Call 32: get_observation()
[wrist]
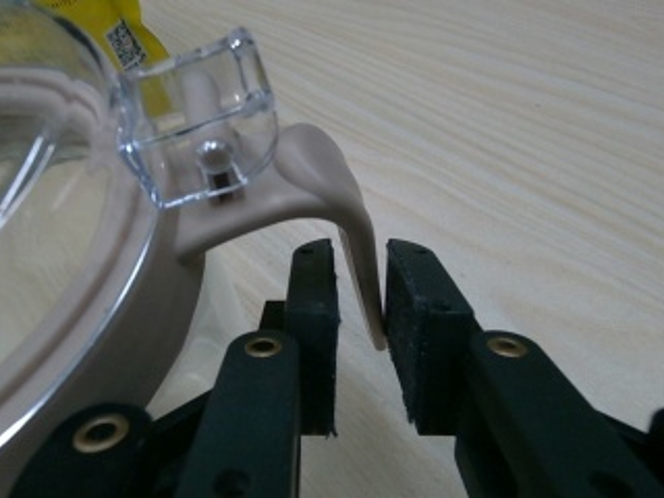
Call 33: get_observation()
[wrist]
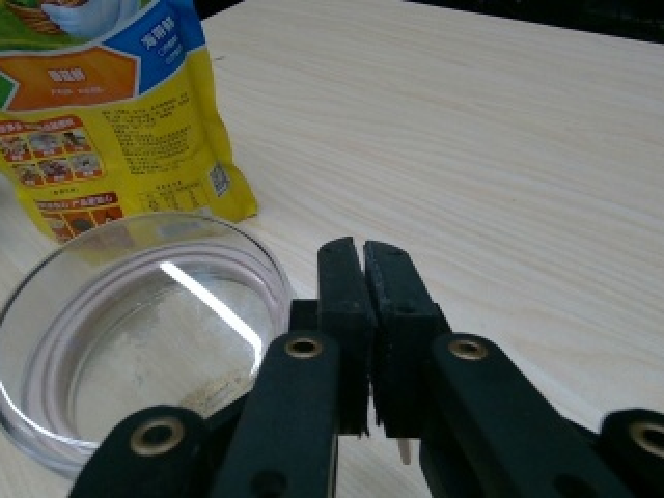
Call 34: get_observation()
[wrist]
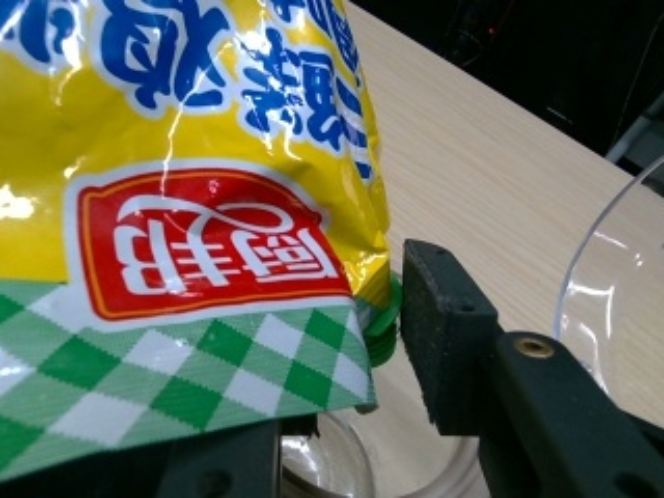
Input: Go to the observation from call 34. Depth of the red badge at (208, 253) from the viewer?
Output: 8.1 centimeters
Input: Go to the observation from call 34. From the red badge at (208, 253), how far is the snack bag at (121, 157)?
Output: 2.3 centimeters
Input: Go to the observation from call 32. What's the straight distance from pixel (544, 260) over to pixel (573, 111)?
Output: 8.6 centimeters
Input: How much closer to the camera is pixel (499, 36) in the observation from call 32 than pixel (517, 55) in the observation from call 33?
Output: 18.4 centimeters
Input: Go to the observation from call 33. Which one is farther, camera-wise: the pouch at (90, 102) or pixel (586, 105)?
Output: pixel (586, 105)
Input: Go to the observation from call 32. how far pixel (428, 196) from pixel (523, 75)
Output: 9.3 centimeters
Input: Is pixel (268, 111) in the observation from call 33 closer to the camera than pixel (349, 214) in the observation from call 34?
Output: no
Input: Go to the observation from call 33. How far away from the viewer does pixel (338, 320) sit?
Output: 7.9 centimeters
